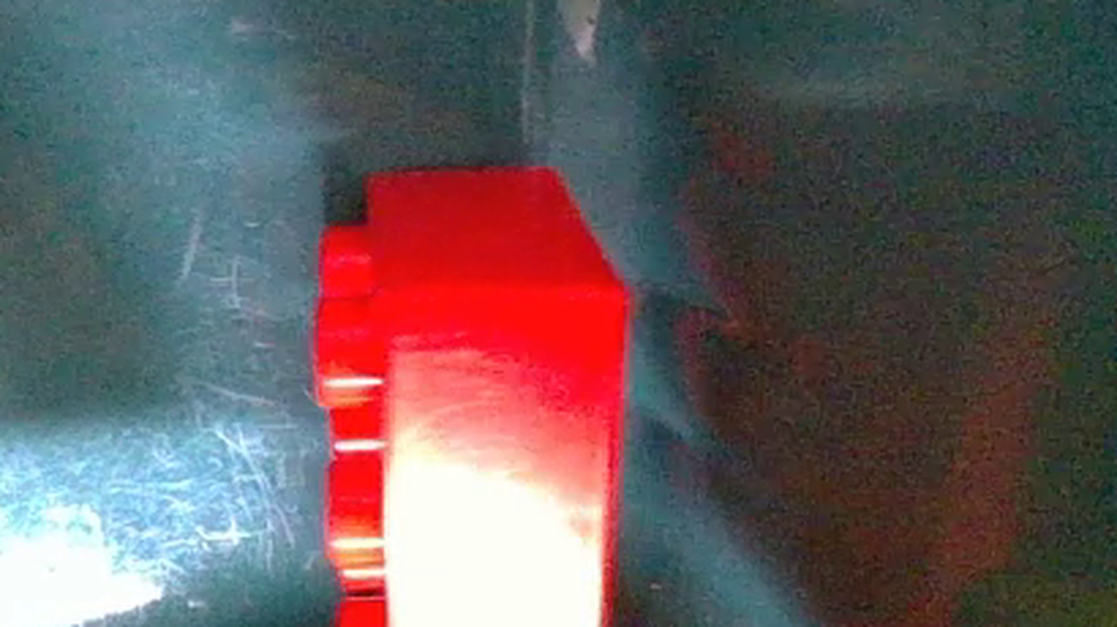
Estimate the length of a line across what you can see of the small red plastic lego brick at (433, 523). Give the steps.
True span ≈ 2.4 cm
Endpoints: (328, 523), (614, 523)
Span in pixels = 614 − 328 = 286 px
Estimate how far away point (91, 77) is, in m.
0.092
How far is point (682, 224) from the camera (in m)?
0.099
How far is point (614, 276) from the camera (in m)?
0.082
